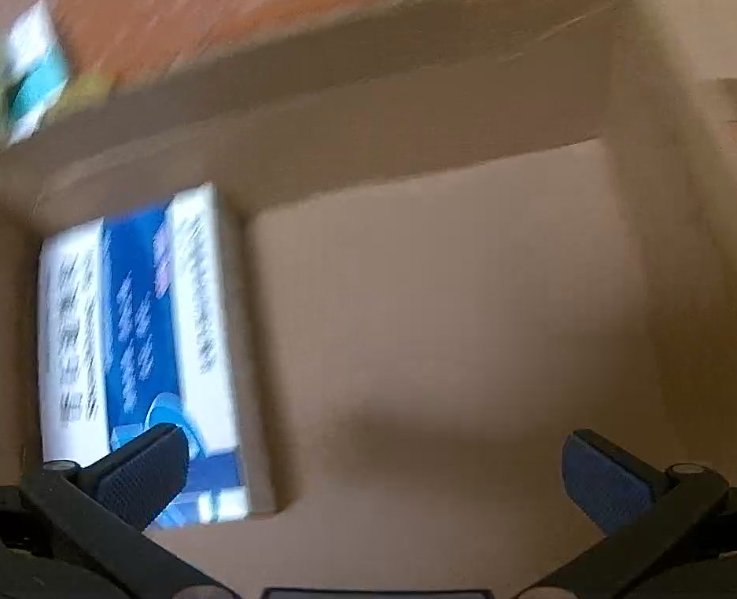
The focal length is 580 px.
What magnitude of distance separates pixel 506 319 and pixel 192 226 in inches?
5.26

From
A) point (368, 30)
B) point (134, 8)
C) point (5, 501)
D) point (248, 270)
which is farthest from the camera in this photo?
point (134, 8)

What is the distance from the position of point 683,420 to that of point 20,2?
1.770 feet

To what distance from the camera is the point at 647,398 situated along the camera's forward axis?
21.0 cm

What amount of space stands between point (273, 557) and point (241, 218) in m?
0.148

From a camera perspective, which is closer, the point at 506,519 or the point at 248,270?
the point at 506,519

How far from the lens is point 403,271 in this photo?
243 millimetres

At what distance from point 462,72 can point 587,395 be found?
0.428 ft

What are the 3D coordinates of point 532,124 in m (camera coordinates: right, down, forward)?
(0.067, -0.072, 0.226)

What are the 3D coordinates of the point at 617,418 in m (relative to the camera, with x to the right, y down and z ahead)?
(0.097, 0.046, 0.210)

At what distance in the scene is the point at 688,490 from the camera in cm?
7.7

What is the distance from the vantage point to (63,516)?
0.071 m

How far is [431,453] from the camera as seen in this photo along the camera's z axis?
8.68 inches

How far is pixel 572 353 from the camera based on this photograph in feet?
0.725

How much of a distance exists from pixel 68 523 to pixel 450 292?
18.6 centimetres

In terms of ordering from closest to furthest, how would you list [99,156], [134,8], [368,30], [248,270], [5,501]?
[5,501], [368,30], [99,156], [248,270], [134,8]

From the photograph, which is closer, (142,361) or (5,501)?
(5,501)

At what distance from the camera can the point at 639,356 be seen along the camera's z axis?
0.216 m

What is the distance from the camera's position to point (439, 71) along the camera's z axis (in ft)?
0.633

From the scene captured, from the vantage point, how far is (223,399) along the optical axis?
0.214 m

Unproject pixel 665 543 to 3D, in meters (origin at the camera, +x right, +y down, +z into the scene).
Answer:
(0.038, 0.032, 0.064)

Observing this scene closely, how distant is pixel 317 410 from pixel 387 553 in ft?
0.208

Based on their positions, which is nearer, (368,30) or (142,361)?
(368,30)
